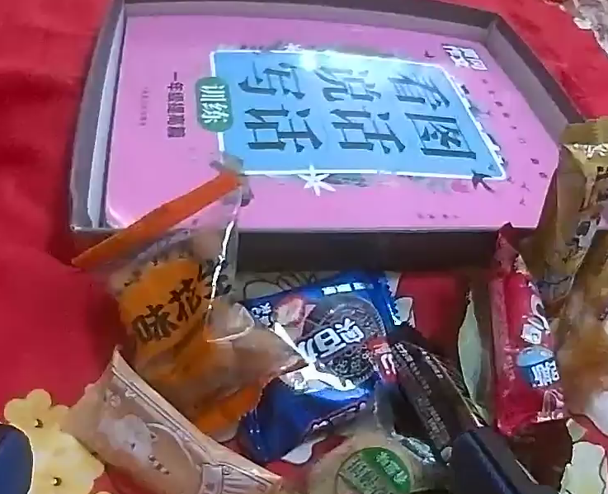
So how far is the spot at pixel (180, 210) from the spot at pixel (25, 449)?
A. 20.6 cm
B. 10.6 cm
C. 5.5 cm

B.

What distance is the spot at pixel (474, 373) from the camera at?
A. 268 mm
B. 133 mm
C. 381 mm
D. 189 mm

D.

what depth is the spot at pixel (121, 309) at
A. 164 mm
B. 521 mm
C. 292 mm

A.

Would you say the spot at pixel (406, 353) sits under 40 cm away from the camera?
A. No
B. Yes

B.

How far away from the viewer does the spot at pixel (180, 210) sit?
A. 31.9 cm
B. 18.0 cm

B.

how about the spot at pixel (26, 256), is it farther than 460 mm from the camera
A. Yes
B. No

B.

